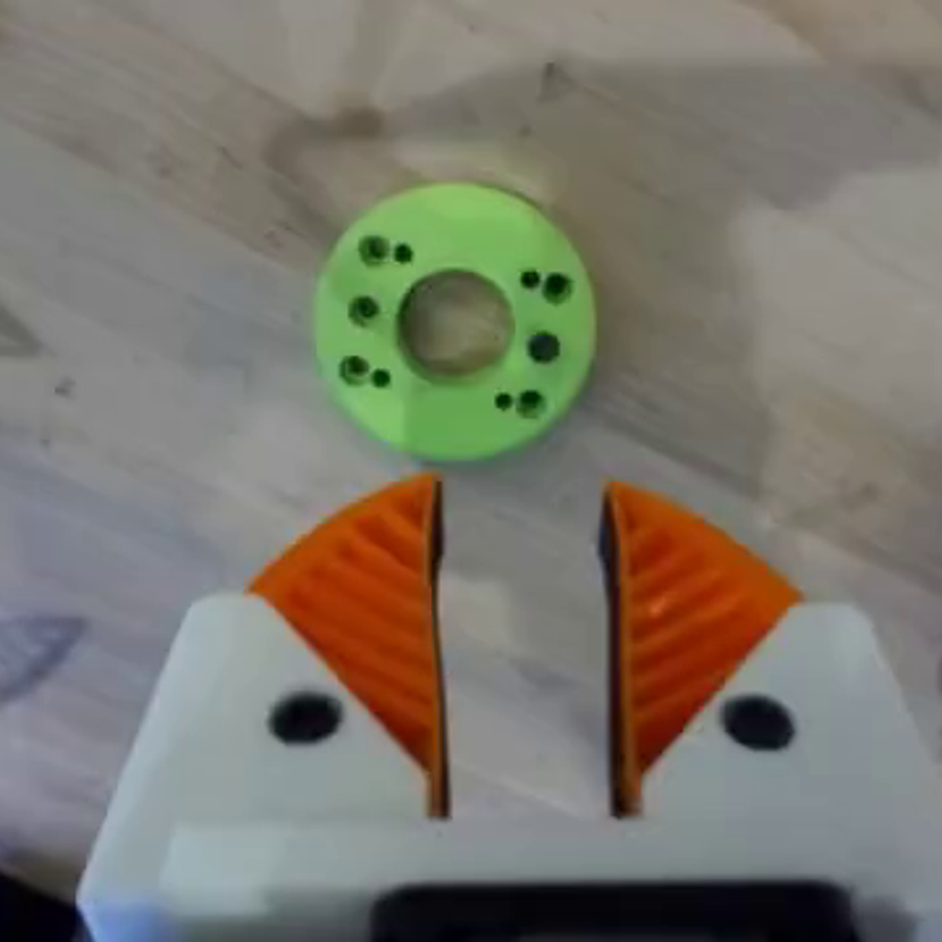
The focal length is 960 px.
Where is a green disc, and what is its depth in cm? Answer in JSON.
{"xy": [451, 226], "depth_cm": 28.8}
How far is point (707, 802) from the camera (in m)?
0.116
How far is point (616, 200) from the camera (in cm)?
30.6
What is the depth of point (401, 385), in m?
0.307
